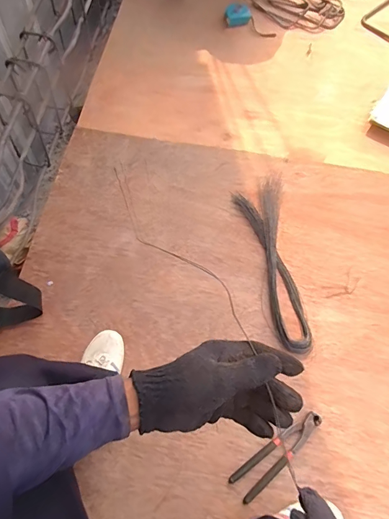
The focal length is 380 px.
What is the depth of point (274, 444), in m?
0.744
